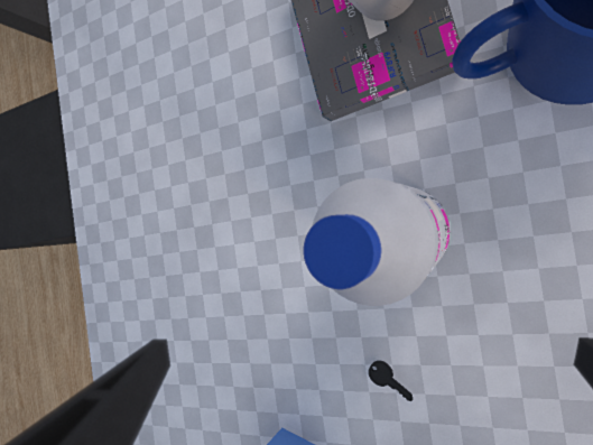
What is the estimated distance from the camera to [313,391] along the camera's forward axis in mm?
334

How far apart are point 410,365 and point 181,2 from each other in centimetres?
39.6

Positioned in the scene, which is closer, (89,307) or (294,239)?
(294,239)

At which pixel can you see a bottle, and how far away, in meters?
(358,243), 0.149 meters

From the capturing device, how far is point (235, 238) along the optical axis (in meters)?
0.364

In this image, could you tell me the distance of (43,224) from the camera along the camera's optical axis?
52.49 inches

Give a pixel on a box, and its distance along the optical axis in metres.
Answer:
[371,48], 0.279 metres

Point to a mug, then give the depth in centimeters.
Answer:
[589,1], 23.3 centimeters

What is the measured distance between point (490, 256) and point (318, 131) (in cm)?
16.6

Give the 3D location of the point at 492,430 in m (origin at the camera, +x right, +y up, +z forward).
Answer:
(0.142, -0.151, 0.272)

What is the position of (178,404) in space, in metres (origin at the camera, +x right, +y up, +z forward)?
(-0.120, -0.186, 0.402)

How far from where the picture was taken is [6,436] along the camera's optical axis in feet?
7.140

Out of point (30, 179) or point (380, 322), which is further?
point (30, 179)

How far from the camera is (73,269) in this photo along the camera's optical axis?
6.194 feet

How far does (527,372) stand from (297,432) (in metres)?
0.197

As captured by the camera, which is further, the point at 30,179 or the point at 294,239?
the point at 30,179

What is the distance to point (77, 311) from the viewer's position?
74.18 inches

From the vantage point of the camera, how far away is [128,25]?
414mm

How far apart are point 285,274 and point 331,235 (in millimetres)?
194

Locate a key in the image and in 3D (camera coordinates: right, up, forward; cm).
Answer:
[387,378], at (7.2, -12.3, 30.2)

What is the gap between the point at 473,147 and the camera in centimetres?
27.0
